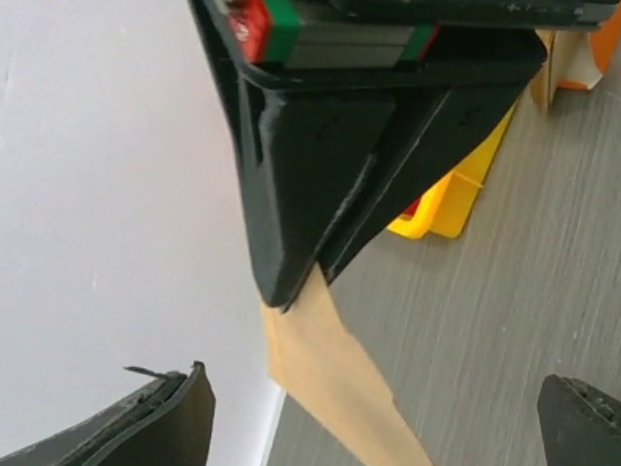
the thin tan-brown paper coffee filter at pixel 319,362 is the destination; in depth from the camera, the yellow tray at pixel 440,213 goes closer
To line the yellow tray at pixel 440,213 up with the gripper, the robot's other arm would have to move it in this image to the left.
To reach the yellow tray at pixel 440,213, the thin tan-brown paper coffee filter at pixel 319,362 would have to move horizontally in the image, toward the right.
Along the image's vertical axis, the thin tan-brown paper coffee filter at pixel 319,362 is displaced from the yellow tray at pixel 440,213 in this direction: down.
